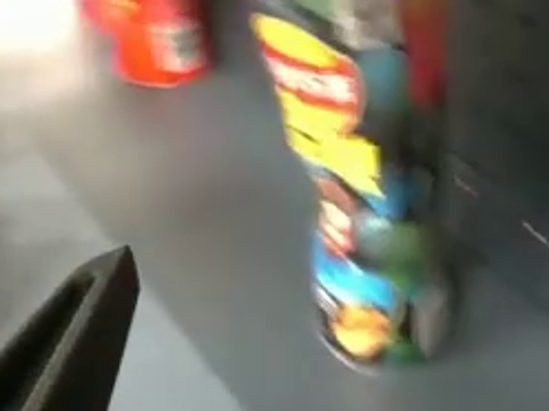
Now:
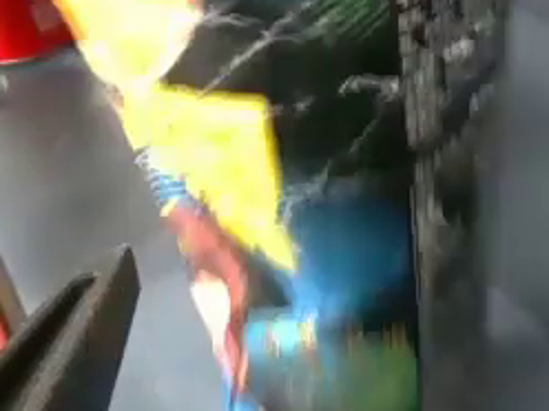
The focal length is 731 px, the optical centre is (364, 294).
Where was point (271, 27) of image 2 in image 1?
moved
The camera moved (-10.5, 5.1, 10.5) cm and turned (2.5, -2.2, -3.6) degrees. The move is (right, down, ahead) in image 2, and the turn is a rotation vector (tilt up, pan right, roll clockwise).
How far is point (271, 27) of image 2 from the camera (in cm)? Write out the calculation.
In image 1: it moved, so can't triangulate
Depth ≈ 8.4 cm
